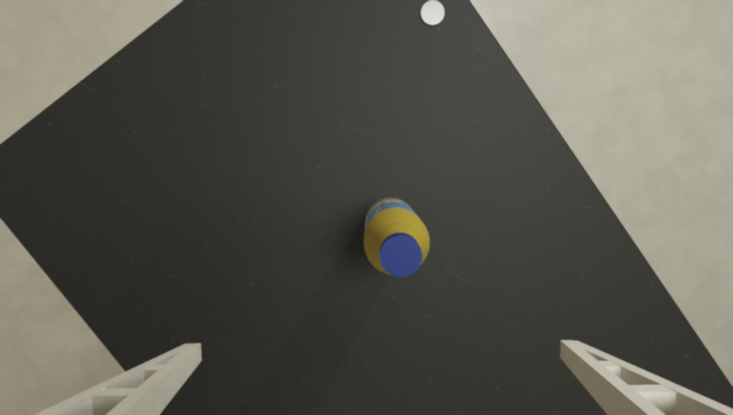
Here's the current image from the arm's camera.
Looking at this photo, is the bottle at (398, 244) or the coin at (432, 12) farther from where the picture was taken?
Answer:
The coin.
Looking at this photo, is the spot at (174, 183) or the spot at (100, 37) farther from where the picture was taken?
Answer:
The spot at (100, 37).
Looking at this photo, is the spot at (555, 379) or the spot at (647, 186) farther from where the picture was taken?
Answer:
The spot at (647, 186).
